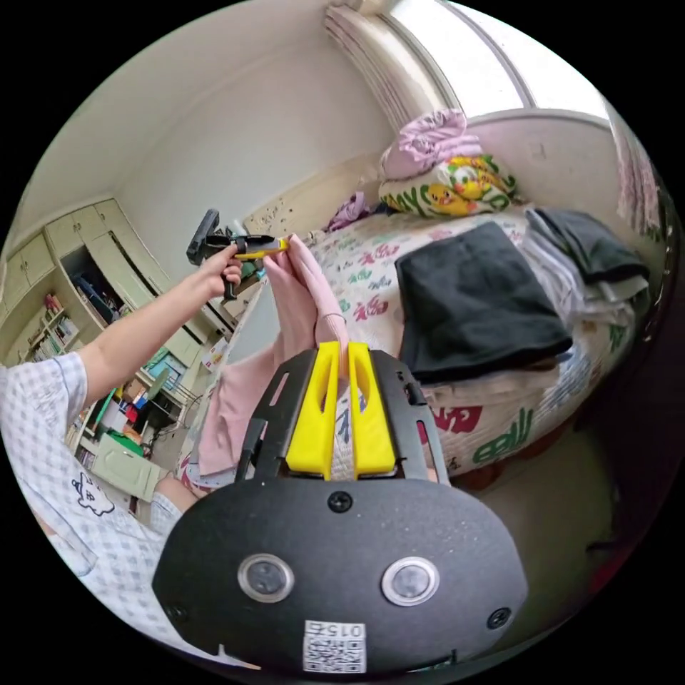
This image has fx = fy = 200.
Prompt: For the surface at 481,194 and the surface at 401,442, how much farther from the camera is the first?
Response: 62.2 cm

Prompt: For the surface at 287,230 and the surface at 255,444, how much farther from the camera is the first?
Response: 200.8 cm

Prompt: For the surface at 225,309 and the surface at 388,441, how much farther from the camera is the first?
Response: 203.8 cm

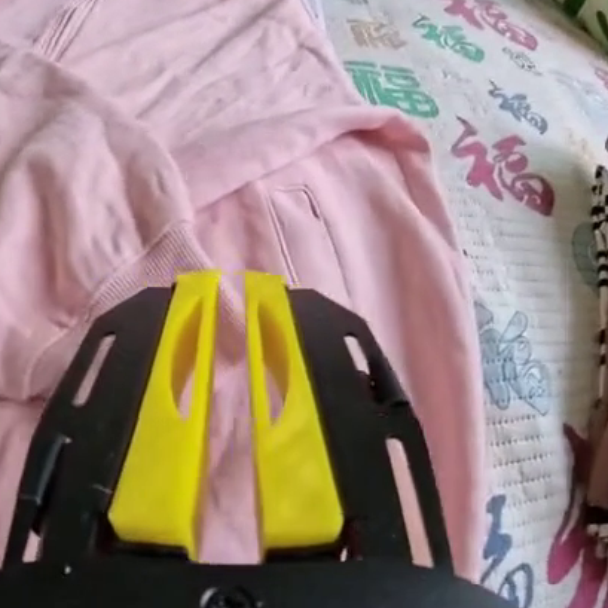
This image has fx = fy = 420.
Prompt: For the surface at 595,419 and the surface at 324,461, how much farther from the camera is the first?
Response: 22.8 cm

